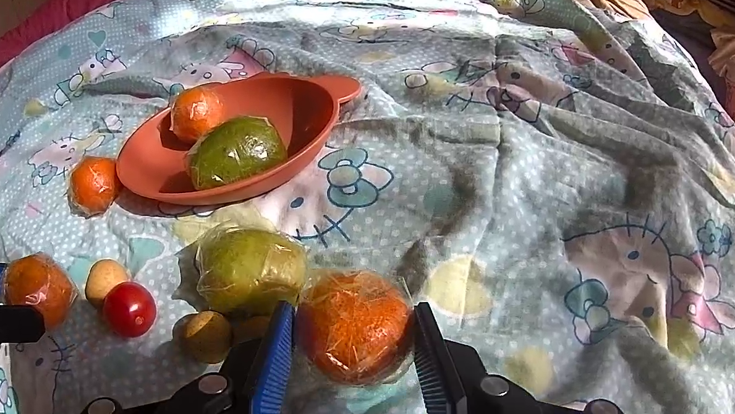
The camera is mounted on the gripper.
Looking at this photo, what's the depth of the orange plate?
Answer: 257 mm.
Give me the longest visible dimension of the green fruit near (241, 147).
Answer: 52 mm.
